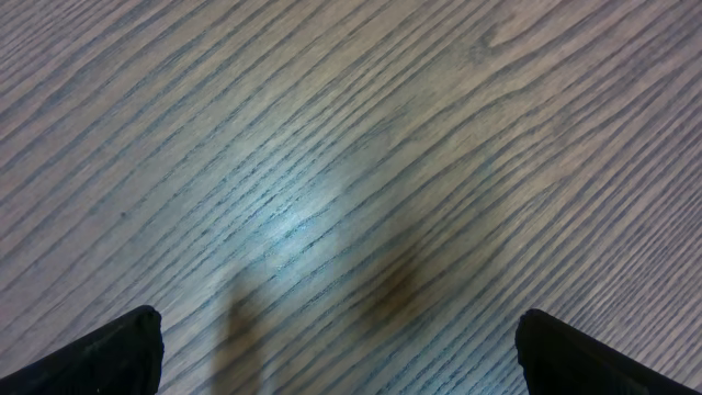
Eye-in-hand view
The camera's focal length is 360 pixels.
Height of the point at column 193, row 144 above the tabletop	0.0 inches
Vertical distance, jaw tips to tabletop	2.1 inches
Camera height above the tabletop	6.0 inches
